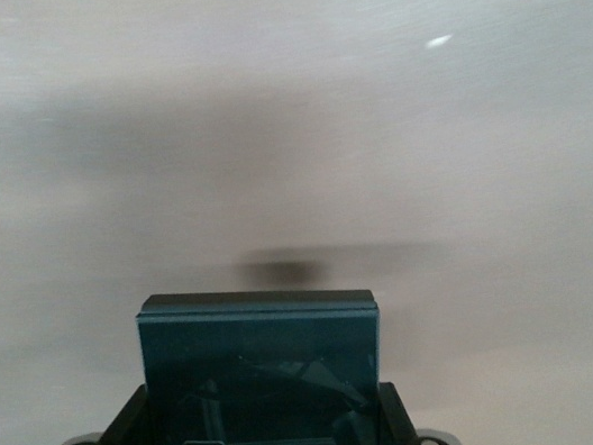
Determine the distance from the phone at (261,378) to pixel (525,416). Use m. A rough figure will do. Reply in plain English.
Going straight from the phone at (261,378) to pixel (525,416) covers 0.16 m.

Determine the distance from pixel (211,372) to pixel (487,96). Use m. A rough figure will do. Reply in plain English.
Going straight from pixel (211,372) to pixel (487,96) covers 0.14 m.

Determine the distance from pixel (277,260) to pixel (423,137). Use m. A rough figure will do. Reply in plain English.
Going straight from pixel (277,260) to pixel (423,137) covers 0.08 m.

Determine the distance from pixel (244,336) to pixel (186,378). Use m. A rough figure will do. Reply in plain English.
Going straight from pixel (244,336) to pixel (186,378) covers 0.02 m.

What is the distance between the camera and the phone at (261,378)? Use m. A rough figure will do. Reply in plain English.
From where the picture was taken, the phone at (261,378) is about 0.13 m away.

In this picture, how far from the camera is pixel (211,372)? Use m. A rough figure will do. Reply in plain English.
Pixel (211,372) has a depth from the camera of 0.13 m.

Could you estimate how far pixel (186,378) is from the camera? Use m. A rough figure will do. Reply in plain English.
Looking through the camera, pixel (186,378) is about 0.13 m away.

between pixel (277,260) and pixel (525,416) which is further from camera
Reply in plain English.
Looking at pixel (277,260) and pixel (525,416), the one further back is pixel (525,416).

